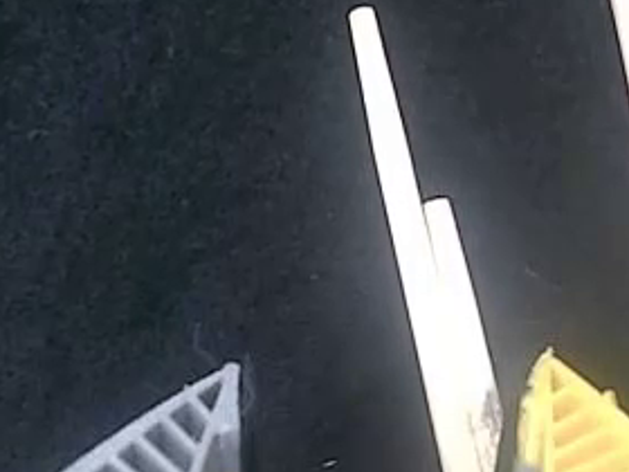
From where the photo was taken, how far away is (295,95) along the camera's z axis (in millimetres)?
177

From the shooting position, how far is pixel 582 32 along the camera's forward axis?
18.1 cm

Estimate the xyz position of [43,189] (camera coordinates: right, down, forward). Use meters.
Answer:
(-0.045, -0.008, 0.172)

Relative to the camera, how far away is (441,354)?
0.165 meters

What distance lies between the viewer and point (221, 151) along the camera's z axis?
17.4 cm

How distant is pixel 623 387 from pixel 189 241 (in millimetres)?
75

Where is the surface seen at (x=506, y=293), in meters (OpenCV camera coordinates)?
(0.032, 0.010, 0.168)

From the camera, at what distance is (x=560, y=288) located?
6.64 inches

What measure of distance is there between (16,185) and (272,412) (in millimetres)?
57

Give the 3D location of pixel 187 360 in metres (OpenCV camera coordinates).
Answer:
(-0.020, 0.020, 0.165)

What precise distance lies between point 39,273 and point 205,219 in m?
0.028

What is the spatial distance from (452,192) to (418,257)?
0.51 inches

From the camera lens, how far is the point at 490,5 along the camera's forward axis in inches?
7.16

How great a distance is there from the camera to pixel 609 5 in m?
0.182

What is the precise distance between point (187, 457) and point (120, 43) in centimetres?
9.0

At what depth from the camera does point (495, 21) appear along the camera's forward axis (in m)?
0.181

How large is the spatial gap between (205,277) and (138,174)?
2.1cm

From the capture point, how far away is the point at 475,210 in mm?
172
